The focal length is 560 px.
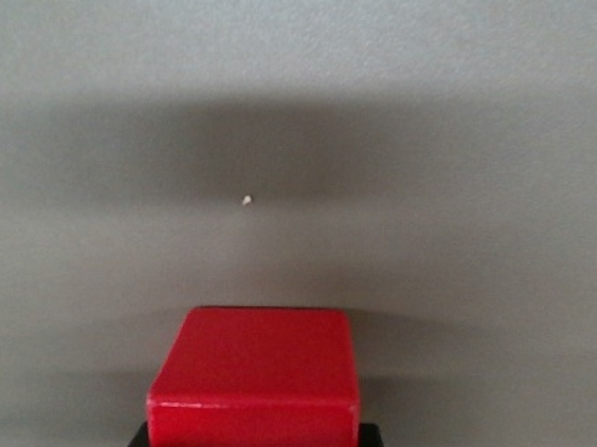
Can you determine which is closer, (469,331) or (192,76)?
(192,76)

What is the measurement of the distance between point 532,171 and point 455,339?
2.24 inches

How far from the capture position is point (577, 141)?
0.517 feet

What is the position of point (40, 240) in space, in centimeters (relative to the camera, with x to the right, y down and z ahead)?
(-7.8, 0.5, 16.7)

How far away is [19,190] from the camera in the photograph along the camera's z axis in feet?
0.534

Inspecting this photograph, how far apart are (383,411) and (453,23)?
0.399ft

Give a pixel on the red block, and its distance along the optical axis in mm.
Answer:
[253, 380], 136 mm

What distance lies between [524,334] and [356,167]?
7.7cm

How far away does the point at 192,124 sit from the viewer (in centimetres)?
15.7

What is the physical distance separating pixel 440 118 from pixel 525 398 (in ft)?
0.321

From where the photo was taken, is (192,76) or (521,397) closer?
(192,76)

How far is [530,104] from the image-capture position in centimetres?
15.5

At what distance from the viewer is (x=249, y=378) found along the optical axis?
137 mm

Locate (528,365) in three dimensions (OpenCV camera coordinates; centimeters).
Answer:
(7.4, 4.6, 17.9)

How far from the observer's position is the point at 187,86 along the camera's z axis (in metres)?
0.154

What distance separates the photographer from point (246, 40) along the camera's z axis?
0.151m

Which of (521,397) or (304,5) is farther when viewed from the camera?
(521,397)

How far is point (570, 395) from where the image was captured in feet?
0.596
